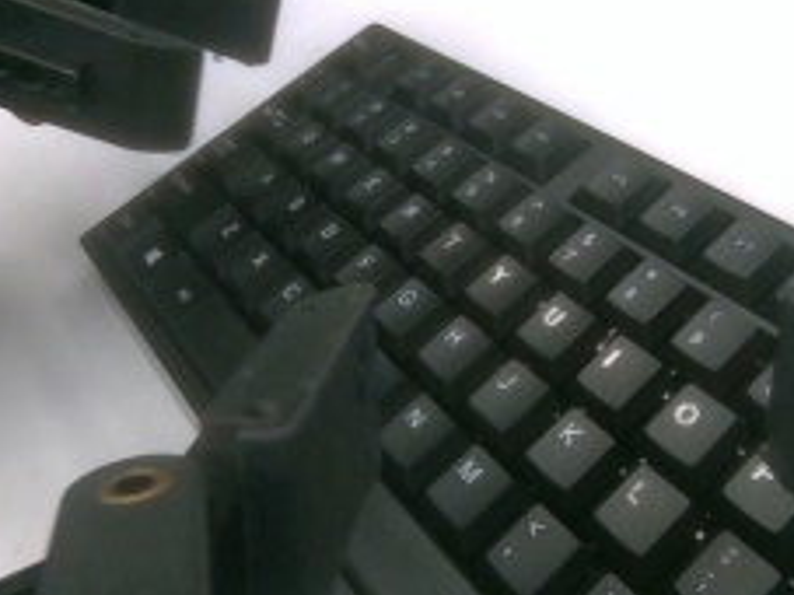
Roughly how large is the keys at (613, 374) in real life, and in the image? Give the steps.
True span ≈ 1.3 cm
Edge pixels: (593, 394), (638, 350)
Span in the image = sqrt((638 - 593)^2 + (394 - 350)^2) = 63 px
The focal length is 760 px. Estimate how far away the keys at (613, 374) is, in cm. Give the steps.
Distance = focal length * true span / span in the image = 760 * 1.3 / 63 = 15.7 cm
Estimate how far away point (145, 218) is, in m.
0.237
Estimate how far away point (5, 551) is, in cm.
19.3
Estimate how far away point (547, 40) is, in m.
0.279
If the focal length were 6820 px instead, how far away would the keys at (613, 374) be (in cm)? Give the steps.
Distance = focal length * true span / span in the image = 6820 * 1.3 / 63 = 140.7 cm
